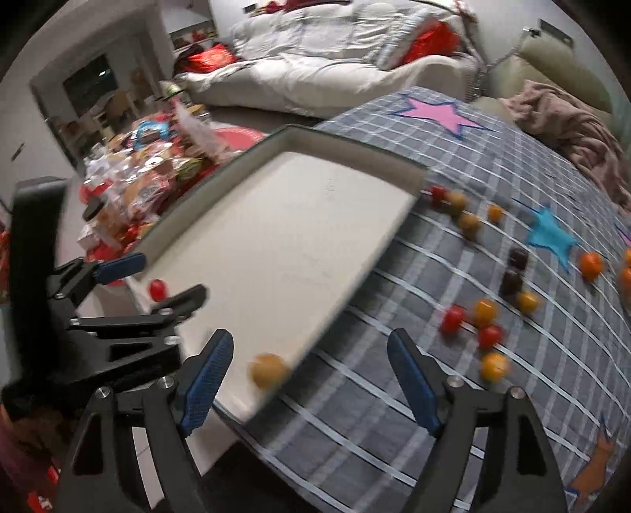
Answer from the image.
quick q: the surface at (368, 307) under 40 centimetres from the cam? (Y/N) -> Y
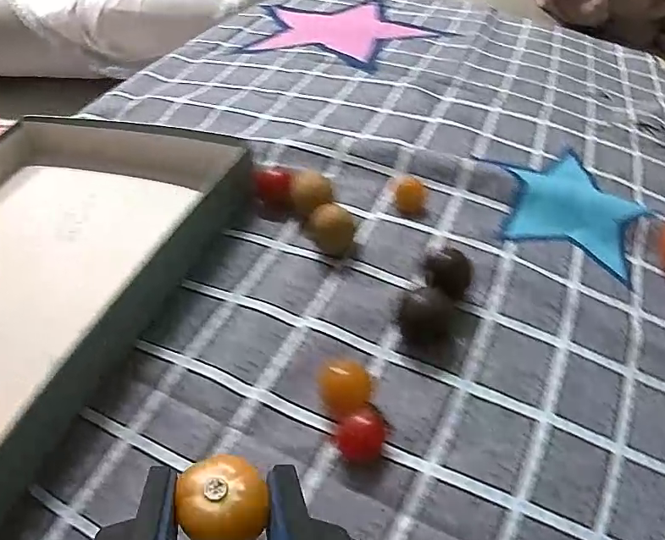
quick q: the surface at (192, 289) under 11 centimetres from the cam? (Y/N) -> N
